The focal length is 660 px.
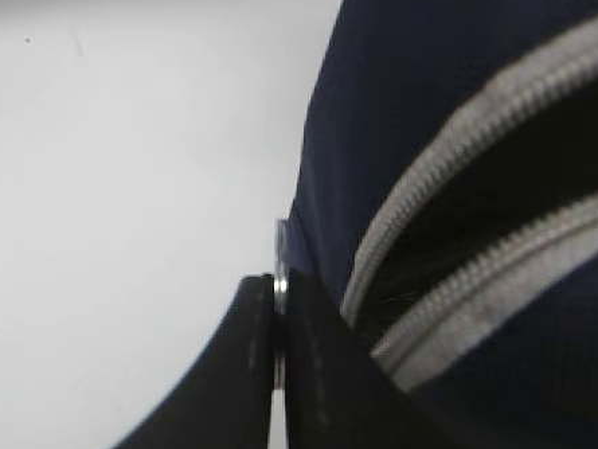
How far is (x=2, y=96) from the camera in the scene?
372 mm

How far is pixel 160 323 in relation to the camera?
28.4 centimetres

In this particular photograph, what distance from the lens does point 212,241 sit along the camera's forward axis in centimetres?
31.2

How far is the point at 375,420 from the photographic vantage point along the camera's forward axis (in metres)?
0.076

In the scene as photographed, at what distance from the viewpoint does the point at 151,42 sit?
40.8 centimetres

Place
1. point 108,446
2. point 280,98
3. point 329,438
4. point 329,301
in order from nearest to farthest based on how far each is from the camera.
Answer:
point 329,438, point 329,301, point 108,446, point 280,98

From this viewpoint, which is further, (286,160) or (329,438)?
(286,160)

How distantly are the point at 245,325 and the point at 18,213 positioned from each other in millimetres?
257

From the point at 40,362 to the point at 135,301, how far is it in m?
0.044

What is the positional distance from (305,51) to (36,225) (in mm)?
193

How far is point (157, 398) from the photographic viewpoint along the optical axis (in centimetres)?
26.3

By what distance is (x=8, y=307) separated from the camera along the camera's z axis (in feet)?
0.939

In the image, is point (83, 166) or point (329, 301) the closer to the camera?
point (329, 301)

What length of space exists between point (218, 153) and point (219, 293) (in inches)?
3.45

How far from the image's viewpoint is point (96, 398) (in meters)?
0.262

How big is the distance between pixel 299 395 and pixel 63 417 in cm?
20.3

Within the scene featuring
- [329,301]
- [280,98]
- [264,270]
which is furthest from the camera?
[280,98]

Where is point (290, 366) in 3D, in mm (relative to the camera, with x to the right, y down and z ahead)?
(-1, 20, 93)

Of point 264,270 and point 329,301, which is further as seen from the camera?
point 264,270

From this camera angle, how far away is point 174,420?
75 mm

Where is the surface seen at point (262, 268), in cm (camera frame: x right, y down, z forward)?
(-1.7, 2.0, 30.3)

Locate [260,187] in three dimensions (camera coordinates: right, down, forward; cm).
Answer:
(-2.0, -1.9, 33.4)
